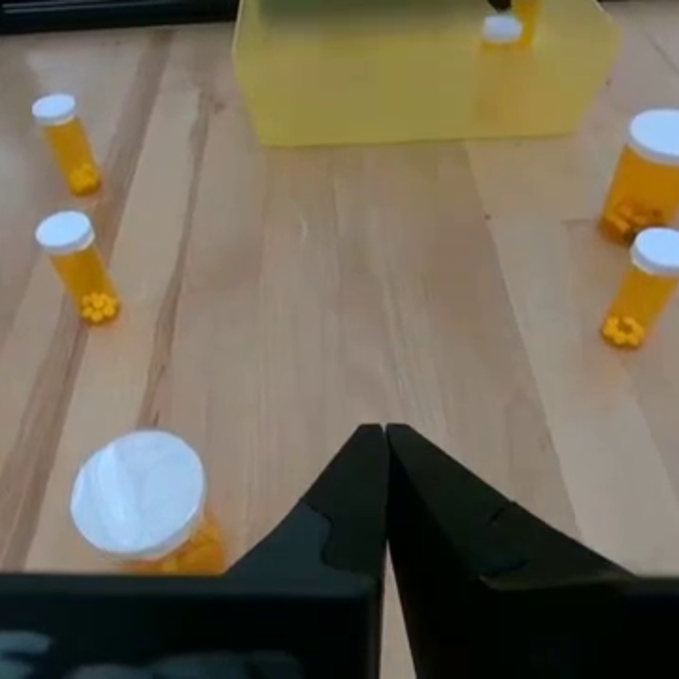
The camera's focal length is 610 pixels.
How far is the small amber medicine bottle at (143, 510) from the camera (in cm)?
19.9
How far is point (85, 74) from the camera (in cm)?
52.8
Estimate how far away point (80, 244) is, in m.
0.298
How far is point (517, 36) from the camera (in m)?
0.408
